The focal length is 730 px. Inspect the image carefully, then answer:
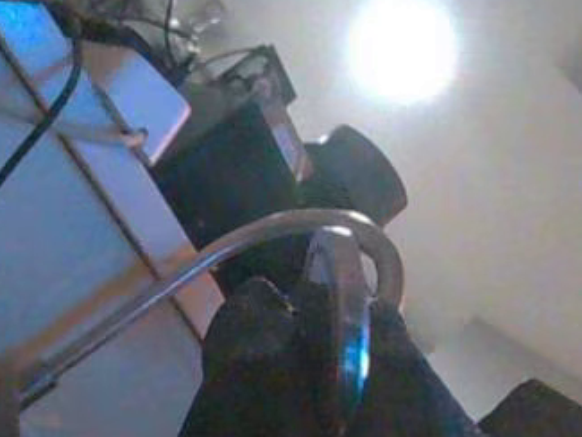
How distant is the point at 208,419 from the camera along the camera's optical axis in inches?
2.66

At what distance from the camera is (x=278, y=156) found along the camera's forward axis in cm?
64.8

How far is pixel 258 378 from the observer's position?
0.07 meters

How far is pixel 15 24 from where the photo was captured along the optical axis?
0.45m

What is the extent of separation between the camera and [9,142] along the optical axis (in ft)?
1.55

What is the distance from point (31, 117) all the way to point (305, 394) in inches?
17.53

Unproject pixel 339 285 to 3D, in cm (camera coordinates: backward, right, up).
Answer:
(-8.1, 0.5, -0.8)

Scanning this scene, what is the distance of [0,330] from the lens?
521 mm

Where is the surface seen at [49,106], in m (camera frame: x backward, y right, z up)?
(-0.470, -0.158, 0.072)

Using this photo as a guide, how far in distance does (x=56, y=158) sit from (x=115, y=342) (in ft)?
0.56

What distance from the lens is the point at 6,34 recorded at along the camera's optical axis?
0.45 m

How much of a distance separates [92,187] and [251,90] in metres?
0.20

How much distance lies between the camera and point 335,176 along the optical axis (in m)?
0.73

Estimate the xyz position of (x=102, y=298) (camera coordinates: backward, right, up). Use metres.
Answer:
(-0.550, -0.145, -0.062)

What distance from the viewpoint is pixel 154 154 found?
1.682 feet
